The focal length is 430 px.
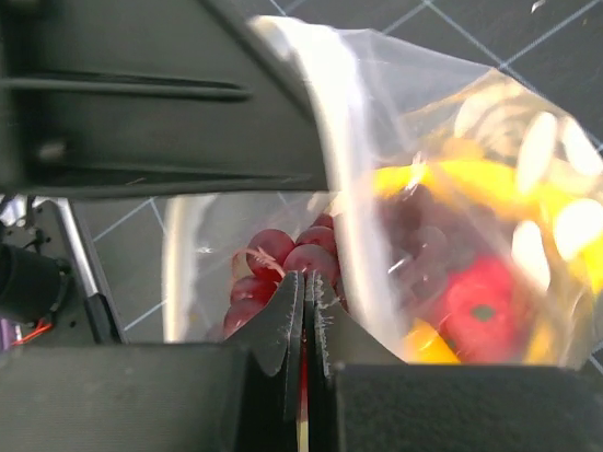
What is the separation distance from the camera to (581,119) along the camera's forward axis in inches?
12.33

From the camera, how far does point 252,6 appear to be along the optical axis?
47.2 cm

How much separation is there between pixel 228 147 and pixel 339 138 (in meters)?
0.027

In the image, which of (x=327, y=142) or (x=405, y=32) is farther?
(x=405, y=32)

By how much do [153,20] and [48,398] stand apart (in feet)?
0.269

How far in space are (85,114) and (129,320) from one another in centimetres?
32.2

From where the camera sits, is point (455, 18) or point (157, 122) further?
point (455, 18)

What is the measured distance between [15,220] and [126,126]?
0.443 metres

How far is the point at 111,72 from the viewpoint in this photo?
93mm

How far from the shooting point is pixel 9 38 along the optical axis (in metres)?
0.082

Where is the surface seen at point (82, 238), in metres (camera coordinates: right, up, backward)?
(-0.216, -0.012, -0.427)

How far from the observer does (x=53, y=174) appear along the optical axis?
95 mm

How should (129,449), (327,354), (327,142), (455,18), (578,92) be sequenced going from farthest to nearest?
(455,18), (578,92), (327,142), (327,354), (129,449)

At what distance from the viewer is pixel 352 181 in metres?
0.109

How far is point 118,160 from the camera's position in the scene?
10.1cm

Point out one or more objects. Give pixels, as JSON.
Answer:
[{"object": "round red fruit", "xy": [476, 300]}]

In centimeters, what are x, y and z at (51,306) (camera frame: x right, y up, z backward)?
(-22.4, -7.3, -38.7)

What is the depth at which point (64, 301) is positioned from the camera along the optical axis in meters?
0.396
